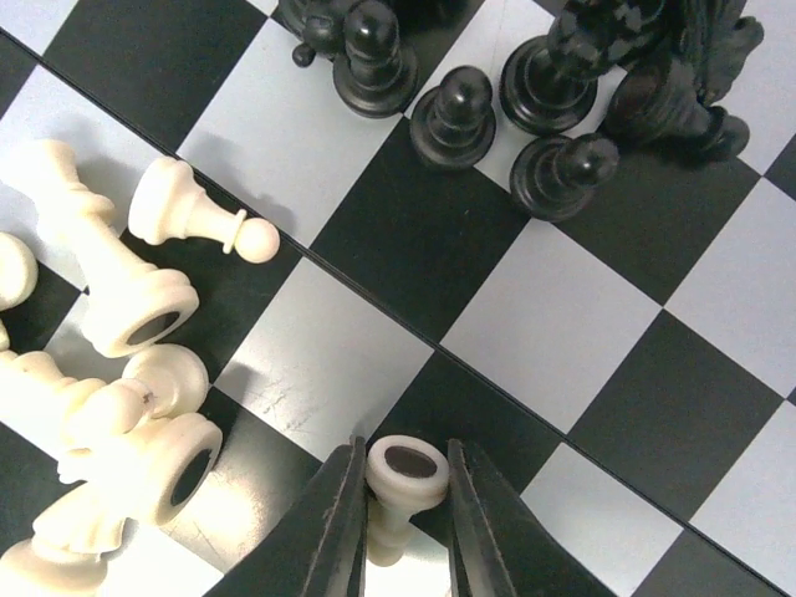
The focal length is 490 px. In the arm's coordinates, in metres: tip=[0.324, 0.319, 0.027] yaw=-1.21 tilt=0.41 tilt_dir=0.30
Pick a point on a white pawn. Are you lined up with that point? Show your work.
White pawn: pixel (407, 473)
Going straight down, the gripper lands at: (407, 469)
Gap right in the picture ≈ -0.001 m
Gap up in the picture ≈ 0.004 m
Picture right, in the arm's axes = (cos(yaw), sin(yaw)) = (cos(-1.21), sin(-1.21)) = (0.353, -0.936)
Picture up, in the arm's axes = (-sin(yaw), cos(yaw)) = (0.936, 0.353)
Move = gap right × picture right + gap up × picture up = -0.001 × (0.353, -0.936) + 0.004 × (0.936, 0.353) = (0.003, 0.002) m
Target = tip + move = (0.324, 0.319) + (0.003, 0.002) = (0.327, 0.321) m
Distance to move = √(0.003² + 0.002²) = 0.004 m
Lined up (within 0.02 m)? 0.004 < 0.02, so yes
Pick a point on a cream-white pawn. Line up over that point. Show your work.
Cream-white pawn: pixel (169, 208)
Going straight down, the gripper lands at: (407, 469)
Gap right in the picture ≈ -0.039 m
Gap up in the picture ≈ 0.049 m
Picture right, in the arm's axes = (cos(yaw), sin(yaw)) = (cos(-1.21), sin(-1.21)) = (0.353, -0.936)
Picture up, in the arm's axes = (-sin(yaw), cos(yaw)) = (0.936, 0.353)
Move = gap right × picture right + gap up × picture up = -0.039 × (0.353, -0.936) + 0.049 × (0.936, 0.353) = (0.032, 0.054) m
Target = tip + move = (0.324, 0.319) + (0.032, 0.054) = (0.356, 0.373) m
Distance to move = √(0.032² + 0.054²) = 0.063 m
Lined up to begin with (within 0.02 m)? 0.063 ≥ 0.02, so no
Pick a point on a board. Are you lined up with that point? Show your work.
Board: pixel (610, 347)
Going straight down, the gripper lands at: (407, 469)
Gap right in the picture ≈ 0.040 m
Gap up in the picture ≈ 0.023 m
Picture right, in the arm's axes = (cos(yaw), sin(yaw)) = (cos(-1.21), sin(-1.21)) = (0.353, -0.936)
Picture up, in the arm's axes = (-sin(yaw), cos(yaw)) = (0.936, 0.353)
Move = gap right × picture right + gap up × picture up = 0.040 × (0.353, -0.936) + 0.023 × (0.936, 0.353) = (0.036, -0.029) m
Target = tip + move = (0.324, 0.319) + (0.036, -0.029) = (0.360, 0.290) m
Distance to move = √(0.036² + (-0.029)²) = 0.046 m
Lined up (within 0.02 m)? 0.046 ≥ 0.02, so no
